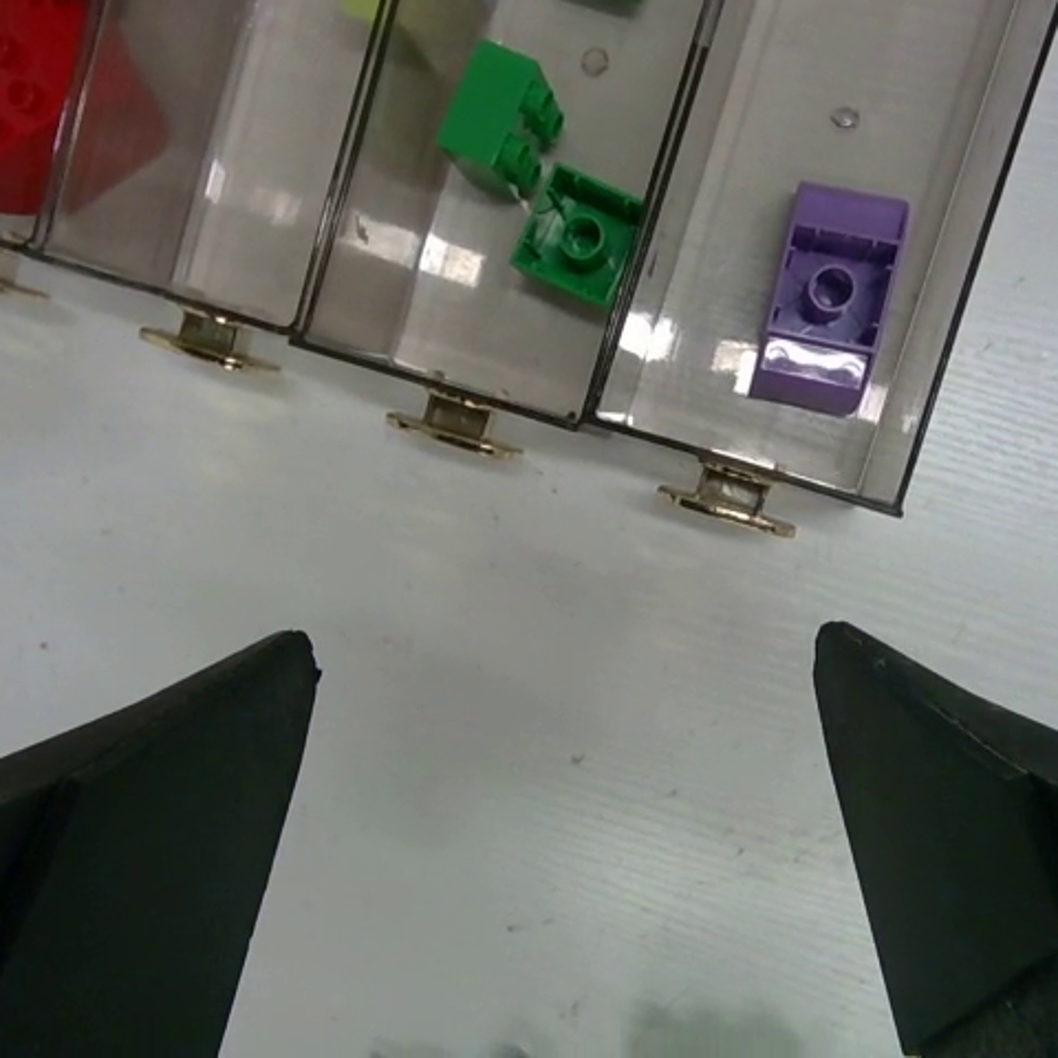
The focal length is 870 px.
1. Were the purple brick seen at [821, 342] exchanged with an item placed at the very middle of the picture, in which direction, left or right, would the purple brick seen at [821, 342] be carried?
left
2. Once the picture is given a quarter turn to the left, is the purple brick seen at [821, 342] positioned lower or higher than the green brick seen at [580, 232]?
higher
